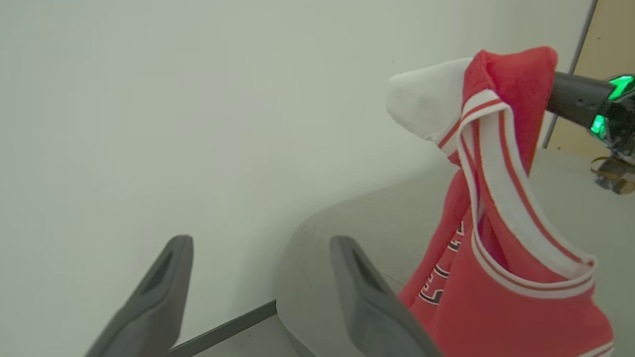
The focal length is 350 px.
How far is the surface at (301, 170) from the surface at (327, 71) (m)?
0.212 m

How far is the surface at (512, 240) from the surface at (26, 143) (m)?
0.518 m

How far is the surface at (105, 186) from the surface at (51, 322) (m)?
0.231 m

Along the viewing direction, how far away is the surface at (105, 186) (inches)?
18.8 in

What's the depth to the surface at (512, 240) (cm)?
23.7 cm

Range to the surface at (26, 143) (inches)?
15.4 in

